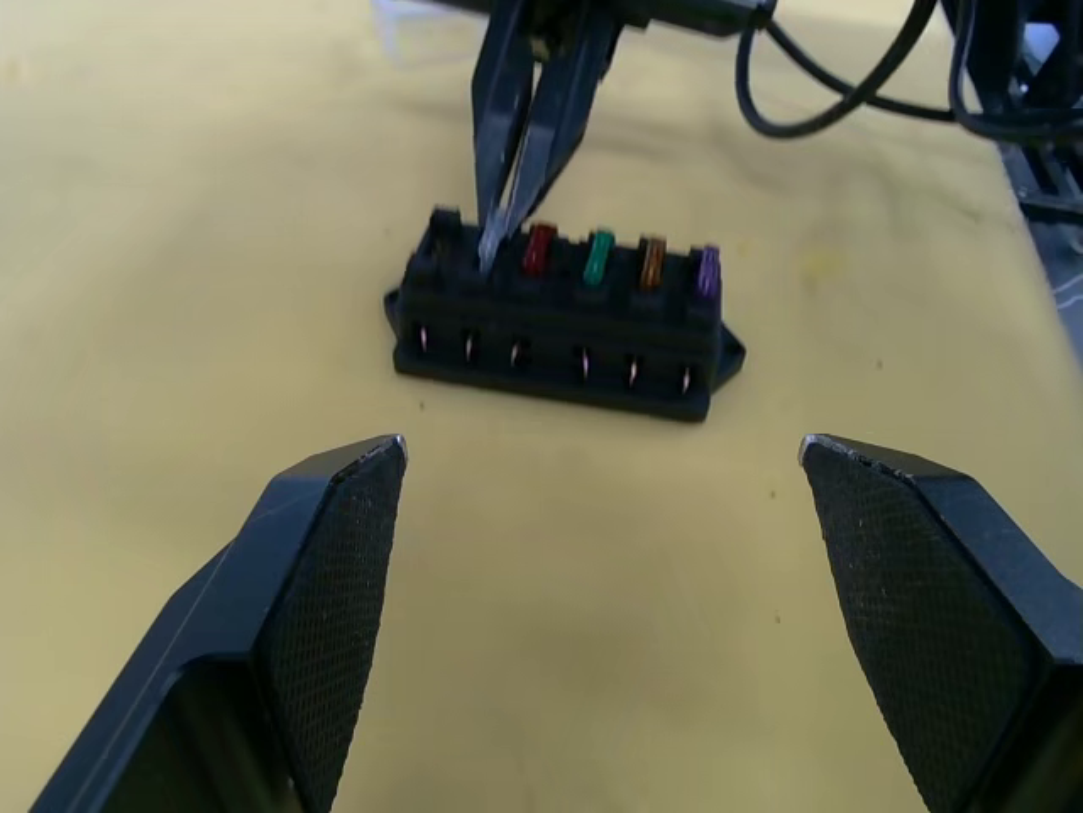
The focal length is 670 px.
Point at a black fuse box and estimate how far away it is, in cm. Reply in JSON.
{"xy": [618, 346], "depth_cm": 19.4}
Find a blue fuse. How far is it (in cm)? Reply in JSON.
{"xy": [708, 278], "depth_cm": 19.4}
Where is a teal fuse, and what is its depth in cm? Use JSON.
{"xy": [603, 237], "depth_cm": 19.7}
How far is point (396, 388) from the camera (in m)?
0.20
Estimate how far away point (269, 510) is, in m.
0.07
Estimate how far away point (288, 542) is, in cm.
6.7
